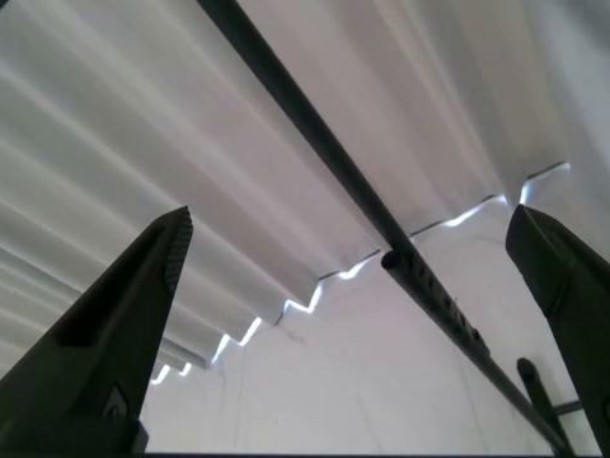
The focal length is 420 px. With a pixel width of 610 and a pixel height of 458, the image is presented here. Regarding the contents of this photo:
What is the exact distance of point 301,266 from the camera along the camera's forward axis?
1.531m

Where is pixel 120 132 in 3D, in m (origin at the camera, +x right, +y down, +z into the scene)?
(-0.482, -0.251, 1.086)

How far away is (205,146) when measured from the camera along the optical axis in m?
1.150

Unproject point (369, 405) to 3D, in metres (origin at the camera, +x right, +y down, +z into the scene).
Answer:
(0.187, 0.511, 1.186)

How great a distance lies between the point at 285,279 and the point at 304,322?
0.198m

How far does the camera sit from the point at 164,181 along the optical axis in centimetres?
118.8

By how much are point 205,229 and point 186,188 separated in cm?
15.0

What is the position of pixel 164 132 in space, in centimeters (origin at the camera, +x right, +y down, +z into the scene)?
(-37.5, -25.7, 111.5)

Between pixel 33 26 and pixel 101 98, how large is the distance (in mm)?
191

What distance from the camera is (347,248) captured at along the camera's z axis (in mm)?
1471

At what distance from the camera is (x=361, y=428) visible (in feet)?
3.799

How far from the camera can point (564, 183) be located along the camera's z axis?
121.0 centimetres

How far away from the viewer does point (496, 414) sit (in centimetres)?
97.3

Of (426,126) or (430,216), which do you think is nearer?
(426,126)

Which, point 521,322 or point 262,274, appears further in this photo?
point 262,274

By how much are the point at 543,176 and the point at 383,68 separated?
66.4 cm

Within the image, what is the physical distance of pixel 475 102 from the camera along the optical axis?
3.468 feet

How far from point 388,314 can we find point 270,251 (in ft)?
1.485

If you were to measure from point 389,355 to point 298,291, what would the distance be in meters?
0.427

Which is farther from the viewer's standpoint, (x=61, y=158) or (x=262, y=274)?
(x=262, y=274)

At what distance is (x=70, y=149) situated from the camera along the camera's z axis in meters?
1.095
